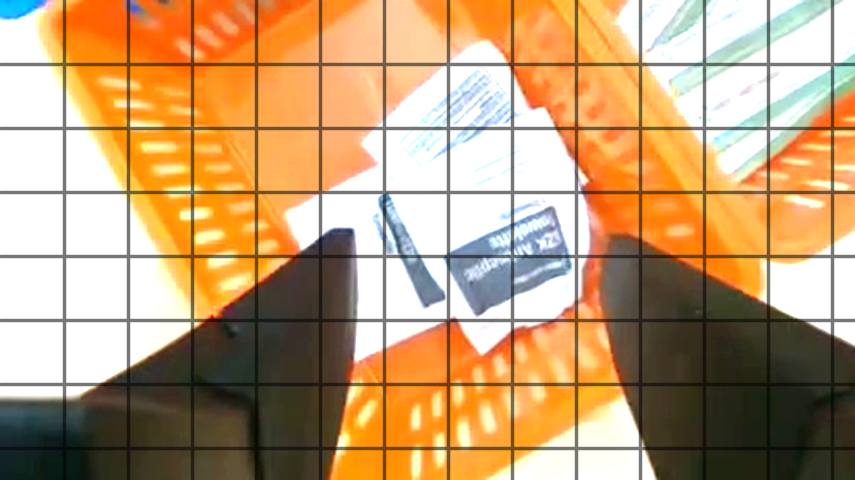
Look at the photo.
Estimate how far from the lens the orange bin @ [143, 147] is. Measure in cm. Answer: Depth: 17.1 centimeters.
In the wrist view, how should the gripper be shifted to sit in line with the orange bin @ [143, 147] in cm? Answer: The move is 7.9 centimeters to the left and 0.0 centimeters up.
